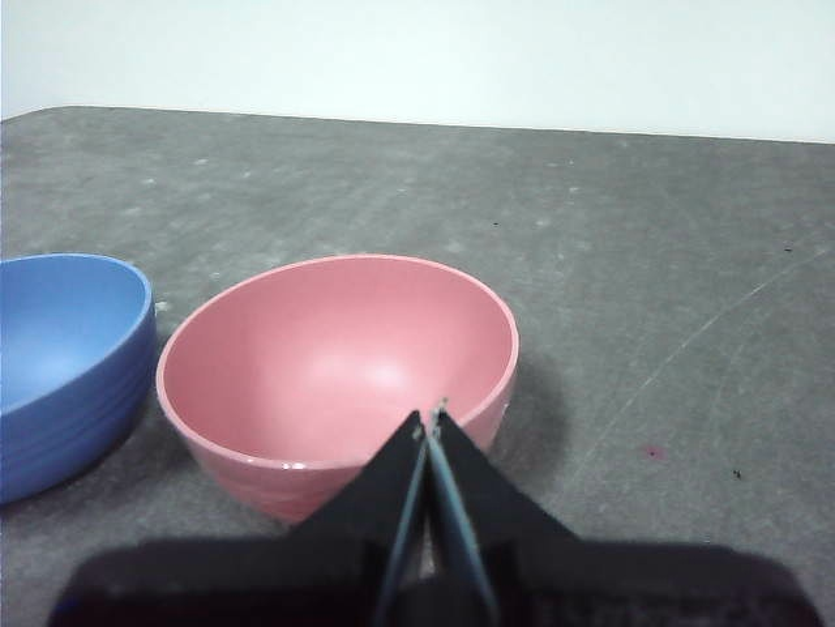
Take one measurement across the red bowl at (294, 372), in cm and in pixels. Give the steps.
Actual span ≈ 14.2 cm
Edges: (182, 435), (508, 308)
Apparent span = √((508 − 182)² + (435 − 308)²) = 350 px
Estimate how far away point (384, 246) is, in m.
0.489
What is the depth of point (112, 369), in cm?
25.2
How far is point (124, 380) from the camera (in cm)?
26.3
